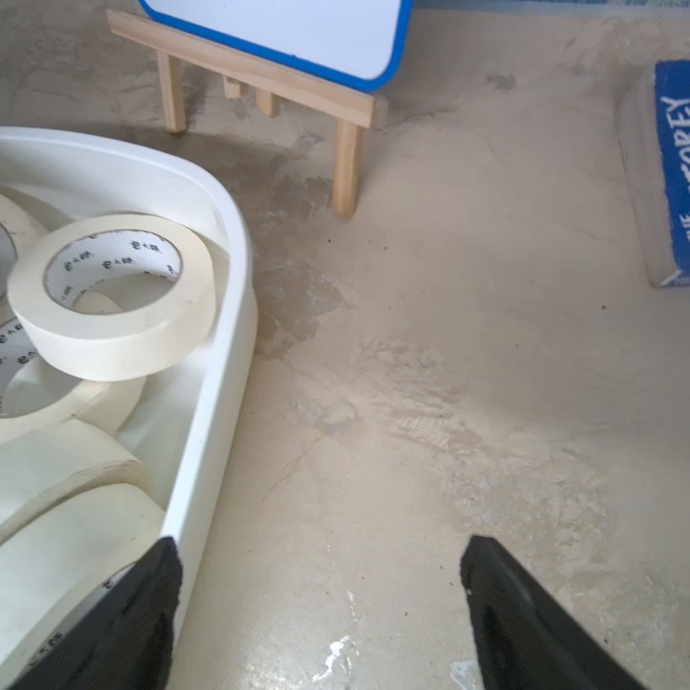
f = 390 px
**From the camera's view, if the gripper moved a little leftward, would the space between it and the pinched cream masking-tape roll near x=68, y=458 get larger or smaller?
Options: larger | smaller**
smaller

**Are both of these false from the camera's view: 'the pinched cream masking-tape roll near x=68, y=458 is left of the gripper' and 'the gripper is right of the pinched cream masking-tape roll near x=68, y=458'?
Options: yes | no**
no

